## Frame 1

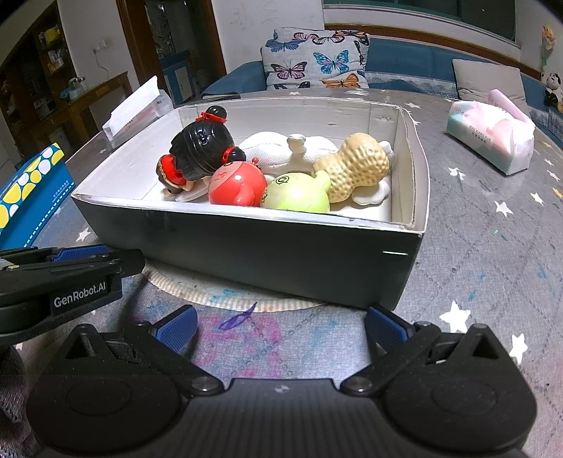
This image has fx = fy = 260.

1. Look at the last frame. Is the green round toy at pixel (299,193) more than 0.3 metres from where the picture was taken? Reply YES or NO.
NO
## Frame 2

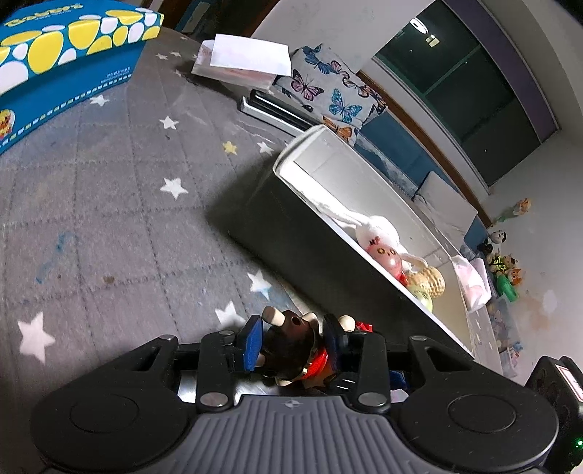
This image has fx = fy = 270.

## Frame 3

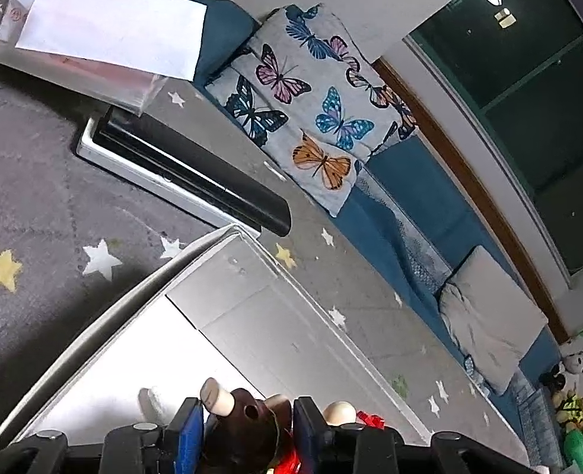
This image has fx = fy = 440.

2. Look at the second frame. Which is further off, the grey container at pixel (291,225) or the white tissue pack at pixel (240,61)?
white tissue pack
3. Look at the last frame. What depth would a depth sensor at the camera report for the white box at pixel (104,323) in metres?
0.131
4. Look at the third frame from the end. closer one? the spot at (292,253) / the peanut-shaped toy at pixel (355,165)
spot at (292,253)
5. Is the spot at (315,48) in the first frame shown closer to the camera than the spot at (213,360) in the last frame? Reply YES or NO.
NO
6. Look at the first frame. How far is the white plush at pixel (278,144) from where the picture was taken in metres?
0.232
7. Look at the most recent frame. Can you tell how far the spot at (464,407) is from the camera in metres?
0.538
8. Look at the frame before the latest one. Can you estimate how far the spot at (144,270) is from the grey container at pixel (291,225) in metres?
0.106
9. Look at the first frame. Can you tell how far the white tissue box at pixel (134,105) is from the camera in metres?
0.371
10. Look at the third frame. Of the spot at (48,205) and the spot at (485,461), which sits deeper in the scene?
spot at (48,205)
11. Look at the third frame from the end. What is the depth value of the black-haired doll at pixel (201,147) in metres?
0.211
